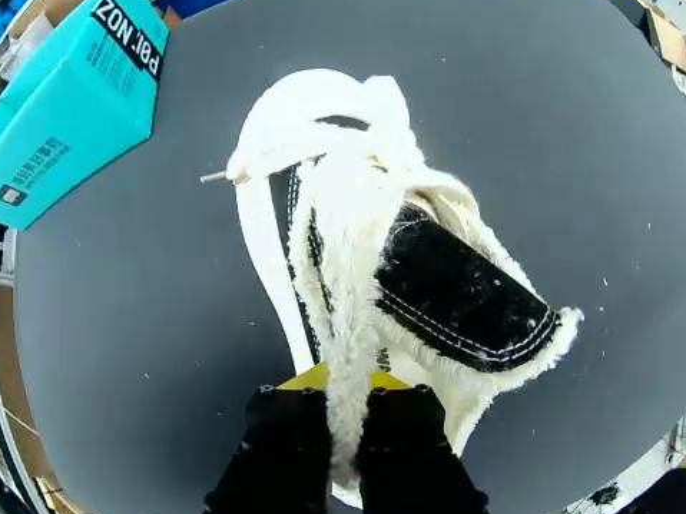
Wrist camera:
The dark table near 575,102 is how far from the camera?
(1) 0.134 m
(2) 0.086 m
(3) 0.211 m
3

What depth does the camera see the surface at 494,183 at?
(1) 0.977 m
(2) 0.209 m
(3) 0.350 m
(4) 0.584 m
2

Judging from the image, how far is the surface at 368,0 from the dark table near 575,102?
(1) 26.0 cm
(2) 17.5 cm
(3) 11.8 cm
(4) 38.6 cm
1

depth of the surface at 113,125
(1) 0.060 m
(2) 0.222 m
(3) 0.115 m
2

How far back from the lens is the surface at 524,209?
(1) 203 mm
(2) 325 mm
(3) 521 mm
1

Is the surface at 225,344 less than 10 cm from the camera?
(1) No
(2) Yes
1

